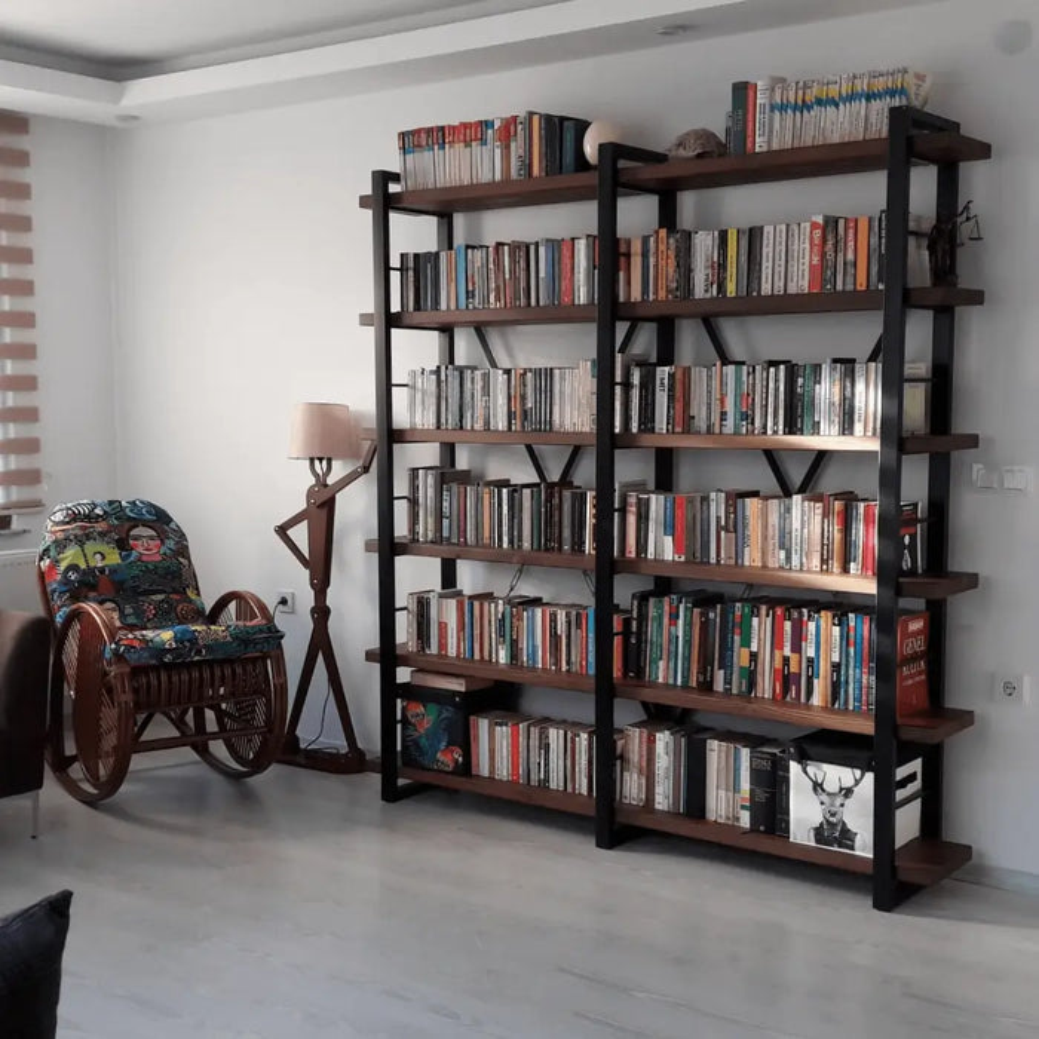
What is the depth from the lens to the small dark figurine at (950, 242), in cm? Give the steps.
Opposite edges: (973, 204), (930, 276)
True size across the line of sight: about 22.8 cm
Size in pixels = sqrt((973 - 930)^2 + (276 - 204)^2) = 84 px
Focal length: about 1430 px
Distance = focal length * true size / size in pixels = 1430 * 22.8 / 84 = 388.1 cm
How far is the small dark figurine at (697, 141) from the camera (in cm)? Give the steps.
Opposite edges: (668, 149), (725, 144)
True size across the line of sight: about 16.9 cm
Size in pixels = sqrt((725 - 668)^2 + (149 - 144)^2) = 57 px
Distance = focal length * true size / size in pixels = 1430 * 16.9 / 57 = 424.0 cm
